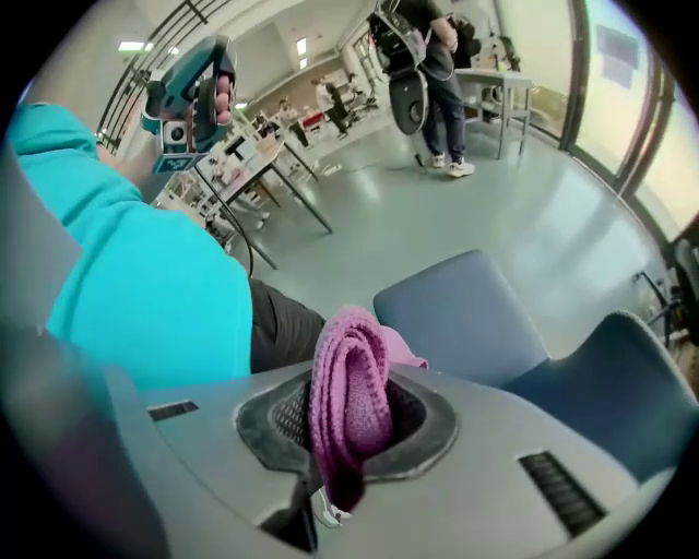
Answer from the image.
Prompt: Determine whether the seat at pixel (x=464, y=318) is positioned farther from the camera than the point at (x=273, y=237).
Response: No.

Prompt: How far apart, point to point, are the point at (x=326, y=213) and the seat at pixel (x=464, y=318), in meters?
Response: About 1.50 meters, straight-line.

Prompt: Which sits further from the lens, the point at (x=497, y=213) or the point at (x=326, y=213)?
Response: Probably the point at (x=326, y=213).

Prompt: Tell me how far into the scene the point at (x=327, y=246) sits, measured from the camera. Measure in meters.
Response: 1.34 meters from the camera.

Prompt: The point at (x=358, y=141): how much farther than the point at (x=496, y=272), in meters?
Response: Approximately 1.84 meters.

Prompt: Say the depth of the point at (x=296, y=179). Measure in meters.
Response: Close to 2.33 meters.

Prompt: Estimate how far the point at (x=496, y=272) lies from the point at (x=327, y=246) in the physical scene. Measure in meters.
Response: My estimate is 1.16 meters.

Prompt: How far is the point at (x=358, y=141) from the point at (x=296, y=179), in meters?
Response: That's roughly 1.19 meters.

